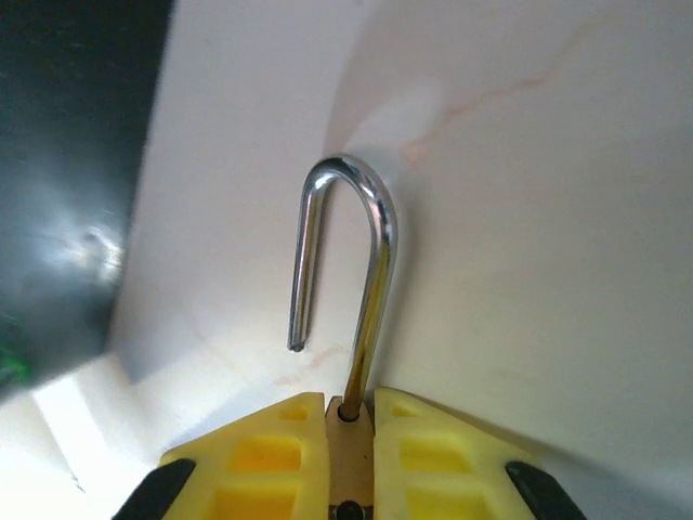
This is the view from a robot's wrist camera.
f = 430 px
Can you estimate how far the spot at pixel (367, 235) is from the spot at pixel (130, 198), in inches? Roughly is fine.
about 4 inches
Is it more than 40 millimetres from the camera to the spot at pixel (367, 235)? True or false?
true
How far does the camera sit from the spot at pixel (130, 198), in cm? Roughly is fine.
about 14 centimetres
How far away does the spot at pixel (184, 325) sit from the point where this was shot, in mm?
about 149 millimetres
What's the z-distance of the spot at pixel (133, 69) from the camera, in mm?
about 111 millimetres
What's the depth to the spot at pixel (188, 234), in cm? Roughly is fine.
about 12 centimetres
